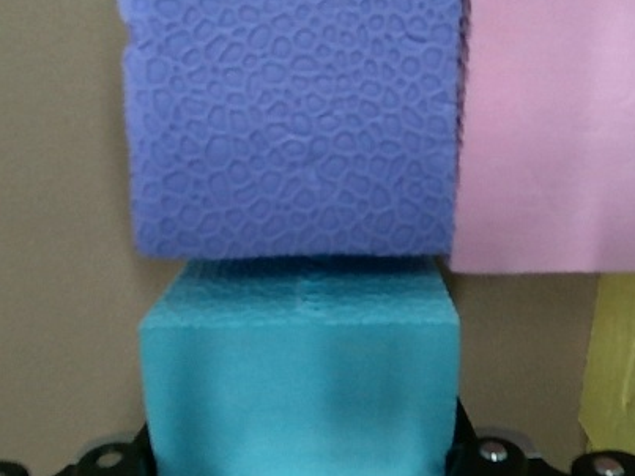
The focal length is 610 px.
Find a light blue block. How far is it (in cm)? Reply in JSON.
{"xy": [300, 377], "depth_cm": 11.3}
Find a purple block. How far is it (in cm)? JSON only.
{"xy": [290, 59], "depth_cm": 10.7}
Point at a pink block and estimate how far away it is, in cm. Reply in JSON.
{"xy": [626, 93], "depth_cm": 11.1}
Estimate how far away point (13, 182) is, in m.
0.169
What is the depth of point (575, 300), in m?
0.186
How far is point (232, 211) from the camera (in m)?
0.112
